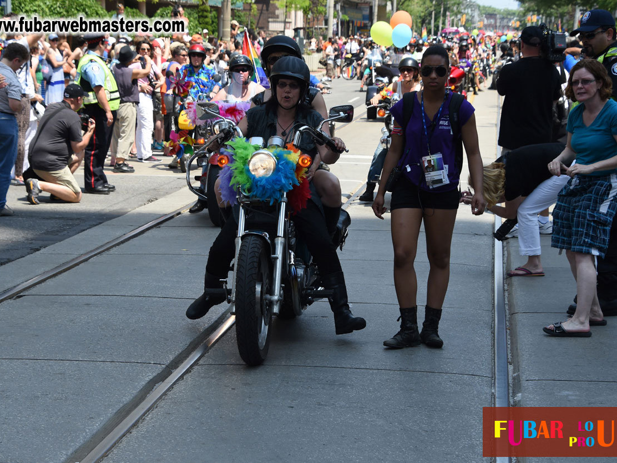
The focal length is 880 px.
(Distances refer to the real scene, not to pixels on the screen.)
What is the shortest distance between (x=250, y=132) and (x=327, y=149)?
0.48 meters

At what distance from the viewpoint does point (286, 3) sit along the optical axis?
54.2 m

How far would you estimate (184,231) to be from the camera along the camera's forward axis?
351 inches

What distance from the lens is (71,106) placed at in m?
10.3

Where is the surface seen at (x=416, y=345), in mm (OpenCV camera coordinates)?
(654, 685, 5288)

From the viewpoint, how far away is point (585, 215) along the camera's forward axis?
546 cm

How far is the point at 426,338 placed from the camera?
208 inches

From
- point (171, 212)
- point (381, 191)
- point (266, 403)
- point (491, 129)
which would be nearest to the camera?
point (266, 403)

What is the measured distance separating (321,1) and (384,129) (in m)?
55.9

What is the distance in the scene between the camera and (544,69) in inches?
308

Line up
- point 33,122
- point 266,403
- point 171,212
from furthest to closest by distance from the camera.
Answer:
point 33,122 → point 171,212 → point 266,403

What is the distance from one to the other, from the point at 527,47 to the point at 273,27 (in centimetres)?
6064

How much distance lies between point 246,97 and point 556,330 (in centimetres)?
540

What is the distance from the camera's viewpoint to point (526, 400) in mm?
4351

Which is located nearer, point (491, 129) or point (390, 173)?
point (390, 173)

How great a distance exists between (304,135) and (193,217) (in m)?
4.51

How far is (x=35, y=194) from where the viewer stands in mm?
10279

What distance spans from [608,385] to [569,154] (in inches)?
69.2

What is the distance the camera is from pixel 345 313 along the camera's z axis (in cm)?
524

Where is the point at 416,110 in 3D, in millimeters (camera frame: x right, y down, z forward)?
(635, -710, 5132)

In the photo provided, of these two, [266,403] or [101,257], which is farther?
[101,257]

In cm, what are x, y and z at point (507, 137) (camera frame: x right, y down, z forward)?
(183, -87, 809)

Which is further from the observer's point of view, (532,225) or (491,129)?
(491,129)
